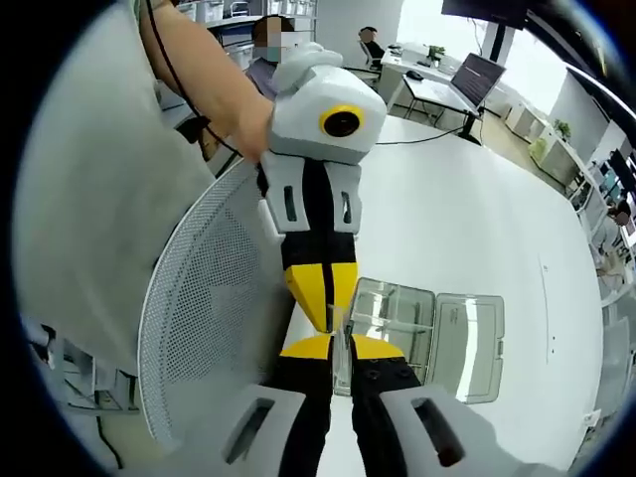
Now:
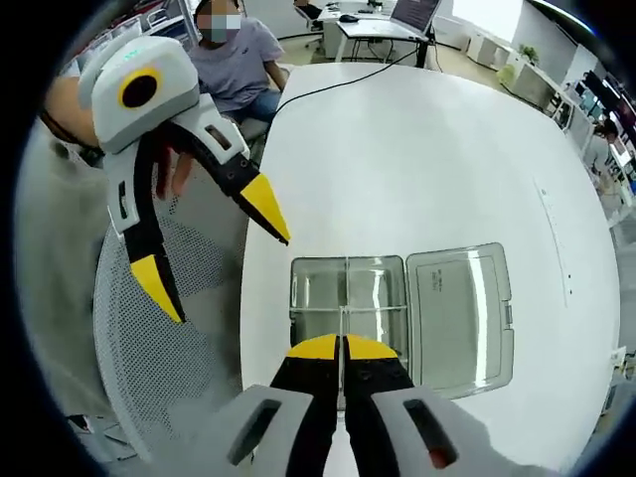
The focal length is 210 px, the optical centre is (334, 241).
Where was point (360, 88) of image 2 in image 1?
[417, 149]
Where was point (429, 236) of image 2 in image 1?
[451, 285]
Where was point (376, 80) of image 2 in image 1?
[431, 145]
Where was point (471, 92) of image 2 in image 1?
[504, 170]
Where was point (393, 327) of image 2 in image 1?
[414, 346]
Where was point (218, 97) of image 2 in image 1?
hidden
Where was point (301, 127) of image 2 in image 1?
[368, 173]
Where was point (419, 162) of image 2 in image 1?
[454, 227]
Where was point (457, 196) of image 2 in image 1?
[476, 259]
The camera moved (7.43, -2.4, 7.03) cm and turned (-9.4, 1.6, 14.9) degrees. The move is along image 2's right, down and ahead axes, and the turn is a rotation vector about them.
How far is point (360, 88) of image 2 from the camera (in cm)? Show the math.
In image 1: (417, 149)
Lens distortion: too large to triangulate
Estimated depth ≈ 40.2 cm
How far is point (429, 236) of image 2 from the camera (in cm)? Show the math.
In image 1: (451, 285)
Lens distortion: too large to triangulate
Estimated depth ≈ 26.3 cm
